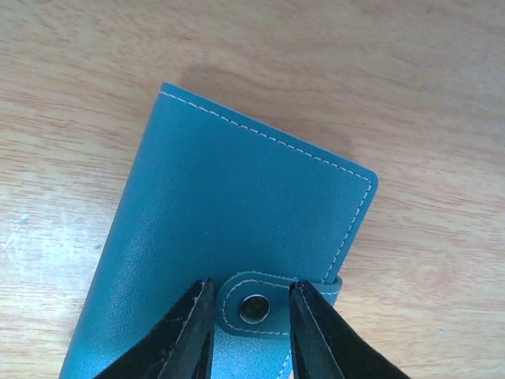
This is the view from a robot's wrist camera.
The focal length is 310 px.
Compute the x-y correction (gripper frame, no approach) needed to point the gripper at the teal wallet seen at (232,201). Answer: Left by 0.2 in; up by 1.1 in.
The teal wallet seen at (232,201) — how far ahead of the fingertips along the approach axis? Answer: Approximately 0.4 in.
